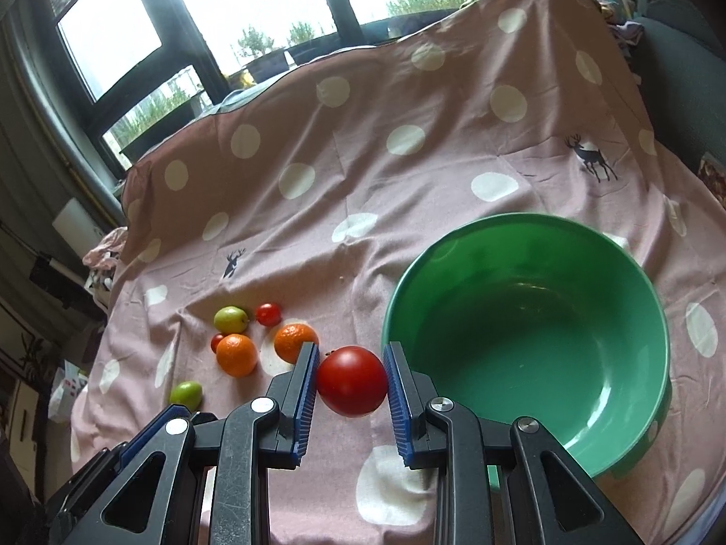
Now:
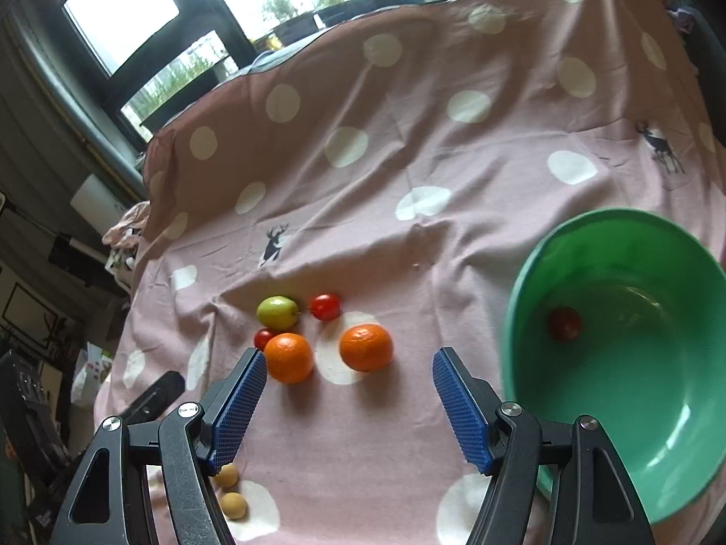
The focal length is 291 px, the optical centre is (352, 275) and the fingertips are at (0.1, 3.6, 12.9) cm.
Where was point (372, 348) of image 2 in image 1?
[297, 341]
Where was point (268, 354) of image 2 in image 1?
[218, 350]
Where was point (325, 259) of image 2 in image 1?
[269, 275]
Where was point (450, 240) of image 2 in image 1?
[368, 256]
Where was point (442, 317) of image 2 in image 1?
[356, 317]
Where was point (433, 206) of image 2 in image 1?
[361, 229]
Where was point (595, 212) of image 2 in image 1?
[489, 218]
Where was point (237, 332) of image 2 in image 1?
[198, 339]
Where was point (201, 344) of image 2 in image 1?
[168, 349]
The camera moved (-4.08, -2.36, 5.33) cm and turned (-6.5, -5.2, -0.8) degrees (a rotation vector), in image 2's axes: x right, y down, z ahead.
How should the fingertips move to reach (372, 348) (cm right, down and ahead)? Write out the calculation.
Match in image 1: (297, 341)
Lens distortion: small
Without the rotation = (297, 341) rotated by (6.5, 5.2, 0.8) degrees = (324, 306)
Shift in x = 324 - 372 = -48 px
Pixels from centre = 324 - 352 = -28 px
Depth = (focal length * move right - pixels from centre * move ahead) / shift = (291 * (-4.08) - (-28) * 5.33) / (-48) = (-1187.28 - (-149.24)) / (-48) = -1038.04 / (-48) = 21.6 cm
Right of the camera = (x - centre x) * depth / focal length = (372 - 352) * 21.6 / 291 = 1.5 cm
Down from the camera = (y - centre y) * depth / focal length = (348 - 275) * 21.6 / 291 = 5.4 cm
From the fingertips = (right, down, depth) - fingertips = (1.5, 5.4, 21.6) - (0.1, 3.6, 12.9) = (1.4, 1.8, 8.7) cm
Would closing now pinch that exact spot? no
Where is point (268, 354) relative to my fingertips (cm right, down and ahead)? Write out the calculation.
Match in image 1: (218, 350)
Lens distortion: too large to triangulate
Depth ≈ 23.7 cm
Right of the camera ≈ -7.3 cm
Down from the camera ≈ 6.7 cm
From the fingertips = (right, down, depth) - fingertips = (-7.3, 6.7, 23.7) - (0.1, 3.6, 12.9) = (-7.4, 3.1, 10.8) cm
Would closing now pinch that exact spot? no
